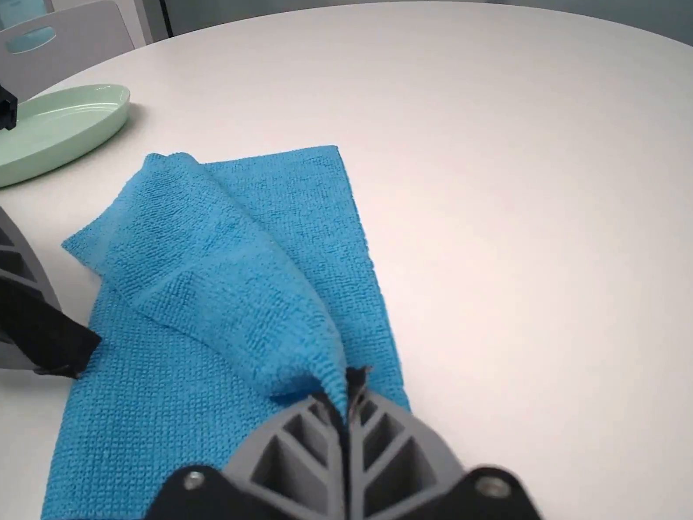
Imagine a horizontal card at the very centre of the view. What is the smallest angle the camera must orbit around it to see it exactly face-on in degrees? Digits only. 50
